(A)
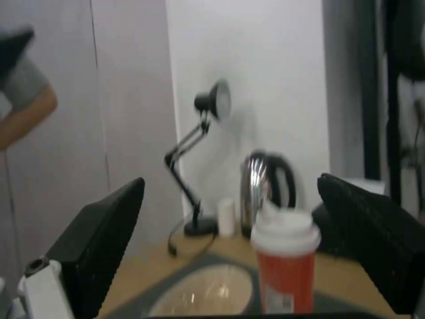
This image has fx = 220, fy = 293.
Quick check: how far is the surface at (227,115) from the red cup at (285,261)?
roughly 59.9 cm
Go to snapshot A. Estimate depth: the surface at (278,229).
26.6 cm, roughly.
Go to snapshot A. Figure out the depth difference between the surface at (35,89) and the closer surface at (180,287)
That's about 24.5 cm.
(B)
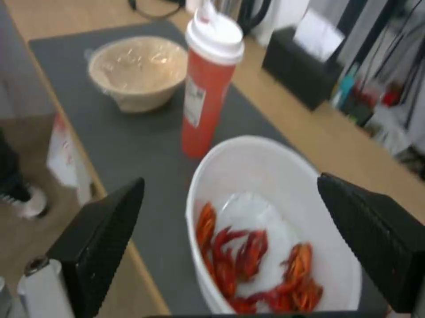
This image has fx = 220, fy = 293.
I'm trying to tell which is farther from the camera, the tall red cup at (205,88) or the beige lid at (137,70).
Looks like the beige lid.
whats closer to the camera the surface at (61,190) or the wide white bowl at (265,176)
It's the wide white bowl at (265,176).
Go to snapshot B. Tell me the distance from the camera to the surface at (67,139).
The depth is 117.3 cm.
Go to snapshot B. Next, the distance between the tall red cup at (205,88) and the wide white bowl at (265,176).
Roughly 15.7 cm in a straight line.
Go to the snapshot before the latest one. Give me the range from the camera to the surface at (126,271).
It's 68.7 cm away.
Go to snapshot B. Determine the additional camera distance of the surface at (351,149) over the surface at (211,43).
Just about 30.3 cm.
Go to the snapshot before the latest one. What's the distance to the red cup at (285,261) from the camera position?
It's about 25.4 cm away.
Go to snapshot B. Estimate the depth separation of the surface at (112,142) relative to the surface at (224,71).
My estimate is 9.6 cm.
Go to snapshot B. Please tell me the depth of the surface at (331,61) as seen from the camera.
It's about 63.6 cm away.
